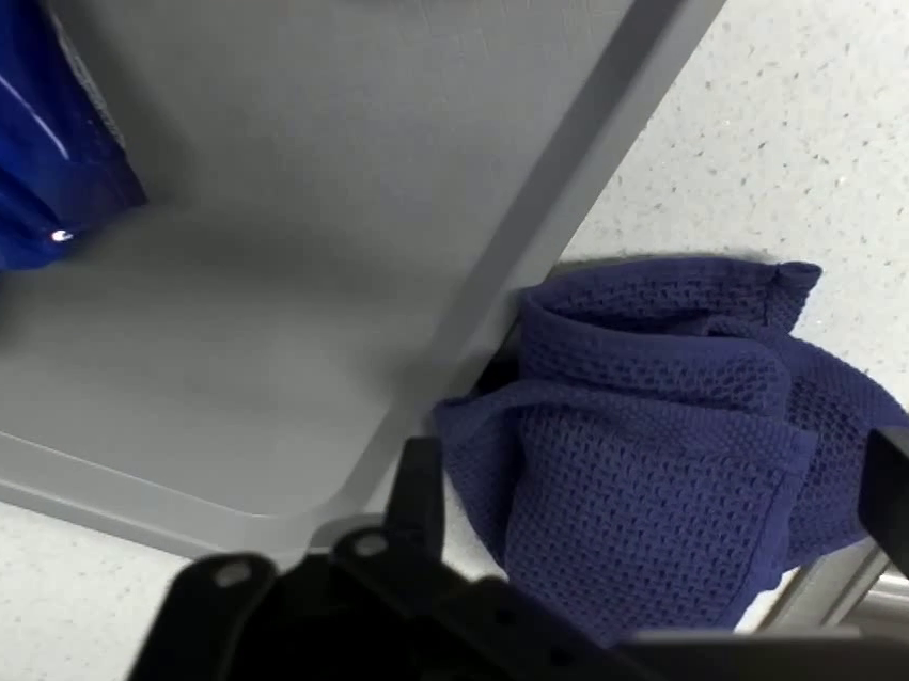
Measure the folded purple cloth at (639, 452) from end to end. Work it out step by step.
True size: about 15.4 cm
Opposite edges: (485, 547), (813, 346)
Size in the image = sqrt((813 - 485)^2 + (547 - 346)^2) = 385 px
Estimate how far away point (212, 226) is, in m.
0.269
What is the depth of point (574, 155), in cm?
25.8
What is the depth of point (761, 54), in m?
0.255
